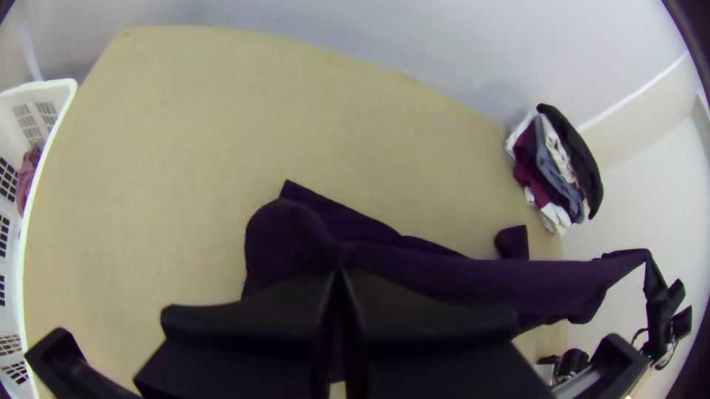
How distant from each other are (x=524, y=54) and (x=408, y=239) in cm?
59.8

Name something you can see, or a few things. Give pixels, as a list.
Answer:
- shirt (458, 278)

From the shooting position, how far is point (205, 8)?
0.34 metres

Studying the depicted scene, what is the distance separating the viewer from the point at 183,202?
0.24 m

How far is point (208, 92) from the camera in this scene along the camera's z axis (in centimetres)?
29.4

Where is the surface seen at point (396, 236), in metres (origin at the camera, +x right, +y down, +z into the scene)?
(0.077, 0.041, 0.322)

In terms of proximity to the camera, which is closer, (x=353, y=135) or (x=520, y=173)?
(x=353, y=135)

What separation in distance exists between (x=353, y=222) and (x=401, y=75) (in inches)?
13.82

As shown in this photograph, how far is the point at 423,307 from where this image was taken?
0.173ft

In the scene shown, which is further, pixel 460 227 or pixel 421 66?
pixel 421 66

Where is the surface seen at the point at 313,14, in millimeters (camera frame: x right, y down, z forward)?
(-46, -375, 400)

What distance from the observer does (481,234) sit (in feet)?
1.33

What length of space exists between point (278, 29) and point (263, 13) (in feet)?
0.17

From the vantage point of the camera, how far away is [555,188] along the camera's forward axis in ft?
1.51

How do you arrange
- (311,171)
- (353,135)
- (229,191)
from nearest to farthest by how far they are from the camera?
(229,191) → (311,171) → (353,135)

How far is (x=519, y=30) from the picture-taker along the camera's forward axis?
1.240ft

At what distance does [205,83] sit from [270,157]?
0.15 metres

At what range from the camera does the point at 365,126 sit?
377mm
